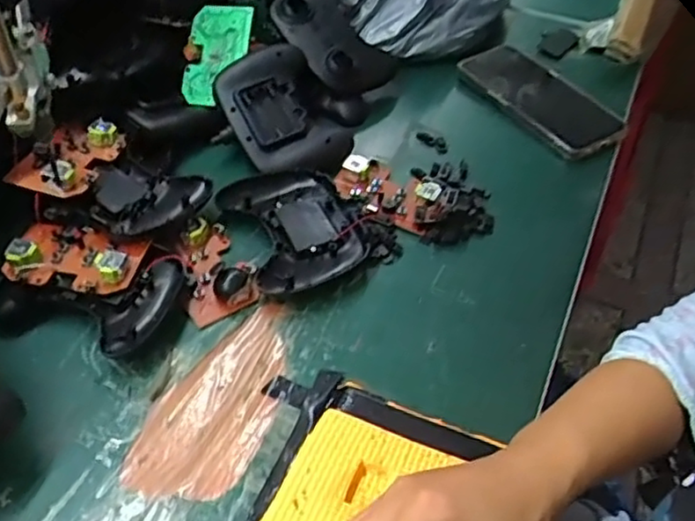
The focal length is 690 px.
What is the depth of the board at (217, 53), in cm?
61.6
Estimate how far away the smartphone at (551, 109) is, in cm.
62.5
